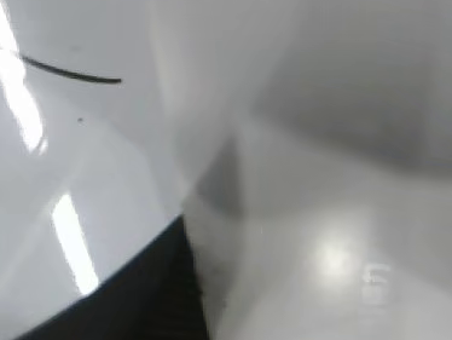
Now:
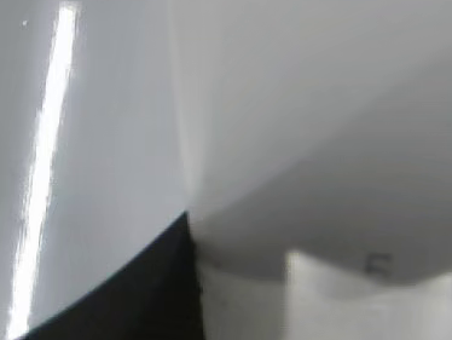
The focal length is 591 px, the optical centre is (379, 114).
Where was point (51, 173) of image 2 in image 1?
out of view
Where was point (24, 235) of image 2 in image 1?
out of view
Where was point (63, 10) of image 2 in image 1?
out of view
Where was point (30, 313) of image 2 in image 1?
out of view
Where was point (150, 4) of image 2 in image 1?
out of view
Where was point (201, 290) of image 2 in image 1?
on the gripper
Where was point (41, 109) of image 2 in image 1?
out of view
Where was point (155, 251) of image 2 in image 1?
on the gripper
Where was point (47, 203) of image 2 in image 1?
out of view
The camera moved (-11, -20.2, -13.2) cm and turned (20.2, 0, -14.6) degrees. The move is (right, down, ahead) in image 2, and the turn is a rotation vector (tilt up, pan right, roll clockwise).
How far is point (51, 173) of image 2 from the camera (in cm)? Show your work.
Same point in image 1: out of view, so can't triangulate
Depth by eye ≈ 24.1 cm
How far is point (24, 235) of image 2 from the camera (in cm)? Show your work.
Same point in image 1: out of view, so can't triangulate
Depth by eye ≈ 24.7 cm
